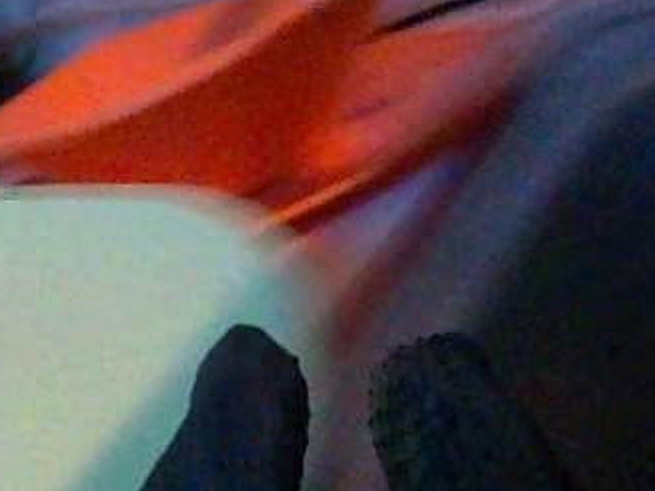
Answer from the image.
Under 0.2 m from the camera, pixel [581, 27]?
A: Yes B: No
B
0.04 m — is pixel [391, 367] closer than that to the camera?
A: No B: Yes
A
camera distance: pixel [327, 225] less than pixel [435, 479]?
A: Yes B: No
B
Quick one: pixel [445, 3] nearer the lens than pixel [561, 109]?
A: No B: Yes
A
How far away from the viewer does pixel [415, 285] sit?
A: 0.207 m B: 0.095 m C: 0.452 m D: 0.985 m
A
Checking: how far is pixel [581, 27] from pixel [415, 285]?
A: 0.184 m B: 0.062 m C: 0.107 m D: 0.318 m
A
